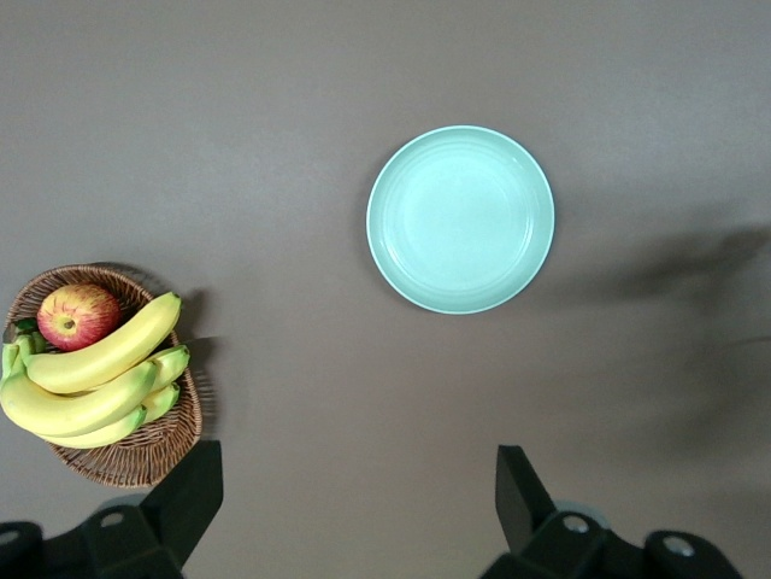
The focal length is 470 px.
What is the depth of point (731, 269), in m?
0.521
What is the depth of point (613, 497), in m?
0.584
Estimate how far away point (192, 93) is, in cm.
50.3
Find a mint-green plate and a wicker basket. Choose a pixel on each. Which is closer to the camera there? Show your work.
Mint-green plate: at (461, 208), depth ≈ 51.0 cm
Wicker basket: at (137, 461), depth ≈ 58.0 cm
Compare the depths: 51.0 < 58.0
Closer to the camera: mint-green plate
